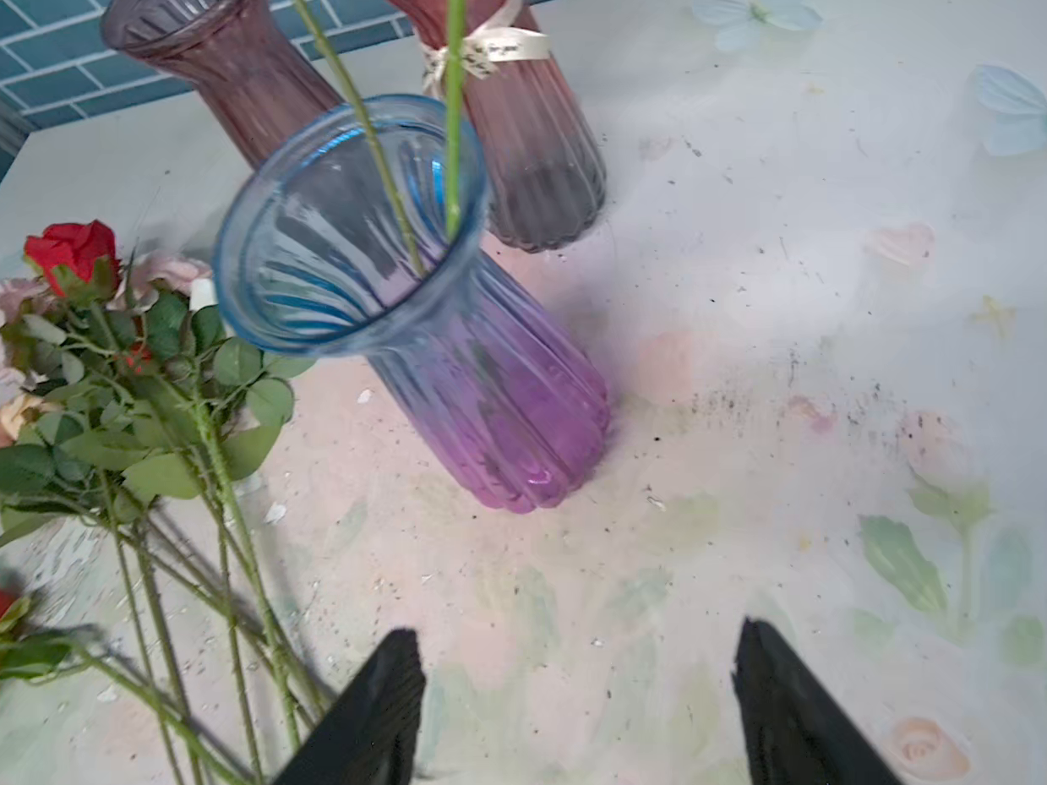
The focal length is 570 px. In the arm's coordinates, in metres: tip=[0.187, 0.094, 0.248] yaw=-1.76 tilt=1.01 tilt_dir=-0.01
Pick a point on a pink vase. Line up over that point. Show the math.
Pink vase: pixel (548, 179)
Where the gripper would land: (690, 668)
Gap right in the picture ≈ -0.061 m
Gap up in the picture ≈ 0.273 m
Picture right, in the arm's axes = (cos(yaw), sin(yaw)) = (cos(-1.76), sin(-1.76)) = (-0.188, -0.982)
Picture up, in the arm's axes = (-sin(yaw), cos(yaw)) = (0.982, -0.188)
Move = gap right × picture right + gap up × picture up = -0.061 × (-0.188, -0.982) + 0.273 × (0.982, -0.188) = (0.280, 0.009) m
Goal = tip + move = (0.187, 0.094) + (0.280, 0.009) = (0.467, 0.103) m
Length of the move = √(0.280² + 0.009²) = 0.280 m
Lined up before the move (within 0.02 m)? 0.280 ≥ 0.02, so no
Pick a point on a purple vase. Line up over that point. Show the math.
Purple vase: pixel (486, 373)
Where the gripper would land: (690, 668)
Gap right in the picture ≈ -0.067 m
Gap up in the picture ≈ 0.106 m
Picture right, in the arm's axes = (cos(yaw), sin(yaw)) = (cos(-1.76), sin(-1.76)) = (-0.188, -0.982)
Picture up, in the arm's axes = (-sin(yaw), cos(yaw)) = (0.982, -0.188)
Move = gap right × picture right + gap up × picture up = -0.067 × (-0.188, -0.982) + 0.106 × (0.982, -0.188) = (0.117, 0.046) m
Goal = tip + move = (0.187, 0.094) + (0.117, 0.046) = (0.304, 0.140) m
Length of the move = √(0.117² + 0.046²) = 0.126 m
Lined up before the move (within 0.02 m)? 0.126 ≥ 0.02, so no
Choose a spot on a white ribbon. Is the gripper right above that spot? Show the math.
White ribbon: pixel (498, 41)
Where the gripper would land: (690, 668)
Gap right in the picture ≈ -0.054 m
Gap up in the picture ≈ 0.260 m
Picture right, in the arm's axes = (cos(yaw), sin(yaw)) = (cos(-1.76), sin(-1.76)) = (-0.188, -0.982)
Picture up, in the arm's axes = (-sin(yaw), cos(yaw)) = (0.982, -0.188)
Move = gap right × picture right + gap up × picture up = -0.054 × (-0.188, -0.982) + 0.260 × (0.982, -0.188) = (0.265, 0.004) m
Goal = tip + move = (0.187, 0.094) + (0.265, 0.004) = (0.452, 0.098) m
Length of the move = √(0.265² + 0.004²) = 0.265 m
Lined up (within 0.02 m)? 0.265 ≥ 0.02, so no
